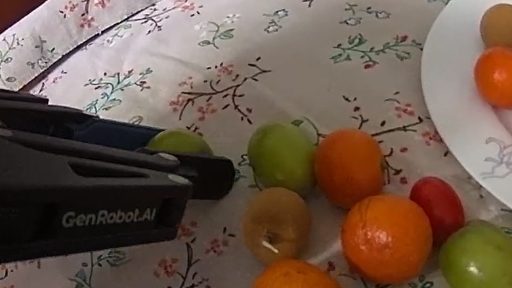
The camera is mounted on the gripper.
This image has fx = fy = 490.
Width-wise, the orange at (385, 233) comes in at 3.3cm.
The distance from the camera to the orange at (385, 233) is 16.5cm.
